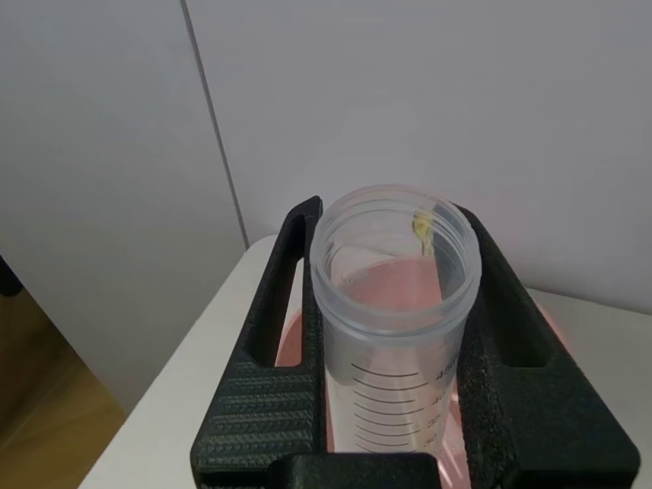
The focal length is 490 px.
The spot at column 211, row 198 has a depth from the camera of 0.418 m.
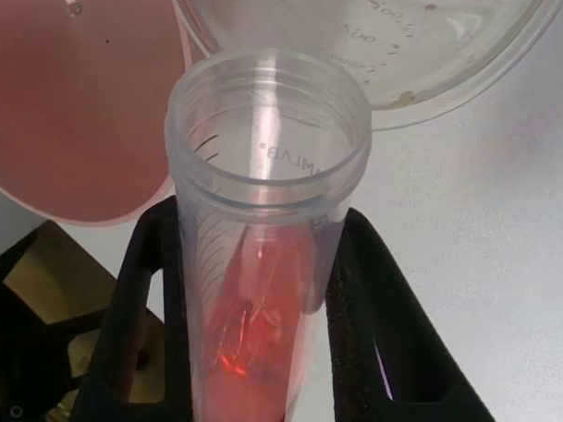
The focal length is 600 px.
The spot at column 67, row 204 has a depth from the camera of 0.245 m.
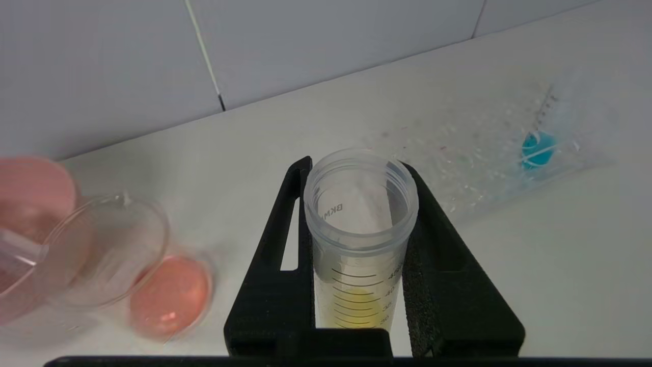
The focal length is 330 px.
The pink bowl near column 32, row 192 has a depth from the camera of 0.313 m.
